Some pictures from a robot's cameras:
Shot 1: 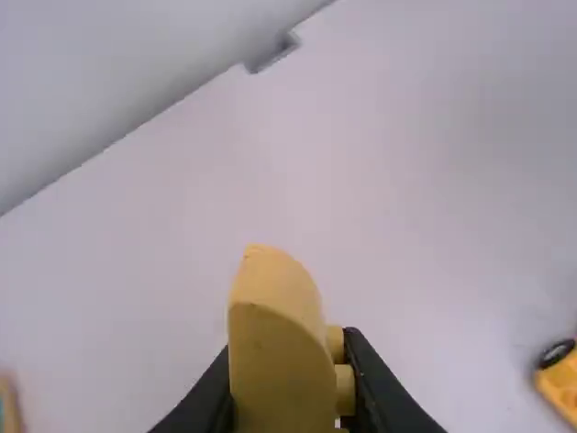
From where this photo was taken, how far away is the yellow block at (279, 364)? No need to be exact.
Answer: 7 centimeters
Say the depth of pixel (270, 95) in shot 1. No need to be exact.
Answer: 38 centimeters
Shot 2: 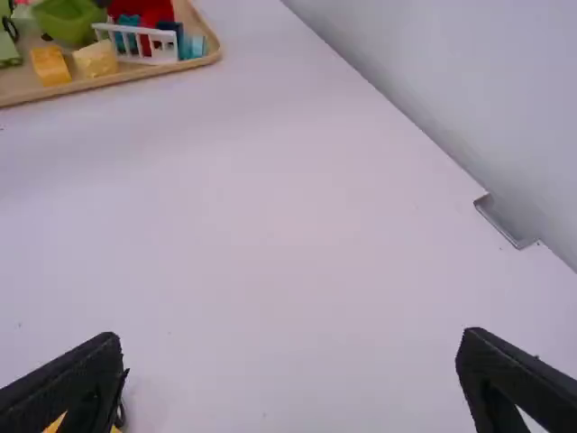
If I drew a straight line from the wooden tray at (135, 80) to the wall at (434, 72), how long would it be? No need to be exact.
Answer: 36 centimeters
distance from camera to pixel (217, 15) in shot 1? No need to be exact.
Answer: 38 centimeters
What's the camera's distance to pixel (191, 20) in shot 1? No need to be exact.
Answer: 37 centimeters
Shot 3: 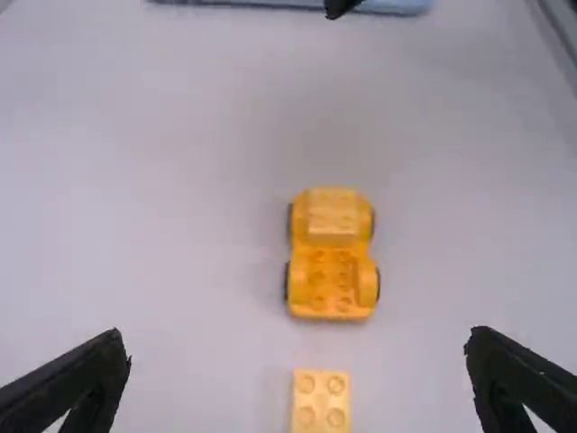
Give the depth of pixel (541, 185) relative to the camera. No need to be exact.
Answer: 30 centimeters
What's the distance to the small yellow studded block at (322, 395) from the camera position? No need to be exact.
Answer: 19 centimeters
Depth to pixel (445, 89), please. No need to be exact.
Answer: 36 centimeters
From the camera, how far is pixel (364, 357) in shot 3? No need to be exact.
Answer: 22 centimeters
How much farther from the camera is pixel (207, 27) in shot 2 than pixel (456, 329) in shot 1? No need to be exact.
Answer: 25 centimeters
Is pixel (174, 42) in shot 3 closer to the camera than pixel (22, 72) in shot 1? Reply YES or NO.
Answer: NO
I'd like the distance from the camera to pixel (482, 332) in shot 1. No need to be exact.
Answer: 24 centimeters
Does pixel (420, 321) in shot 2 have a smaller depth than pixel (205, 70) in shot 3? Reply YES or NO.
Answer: YES
